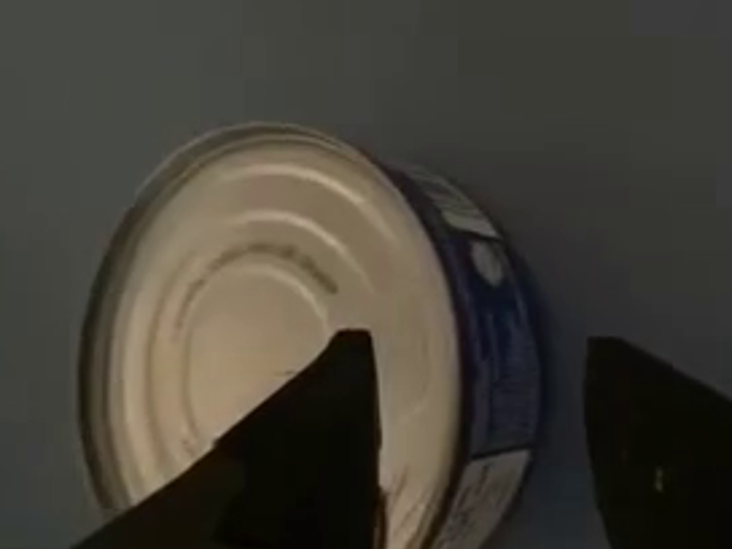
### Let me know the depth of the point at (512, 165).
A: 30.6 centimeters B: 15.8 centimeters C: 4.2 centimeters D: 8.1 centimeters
B: 15.8 centimeters

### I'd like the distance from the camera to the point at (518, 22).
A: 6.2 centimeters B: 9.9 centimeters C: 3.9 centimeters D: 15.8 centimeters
D: 15.8 centimeters

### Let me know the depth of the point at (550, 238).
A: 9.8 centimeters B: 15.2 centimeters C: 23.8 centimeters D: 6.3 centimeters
B: 15.2 centimeters

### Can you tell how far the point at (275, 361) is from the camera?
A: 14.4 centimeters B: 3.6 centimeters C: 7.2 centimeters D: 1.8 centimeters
A: 14.4 centimeters

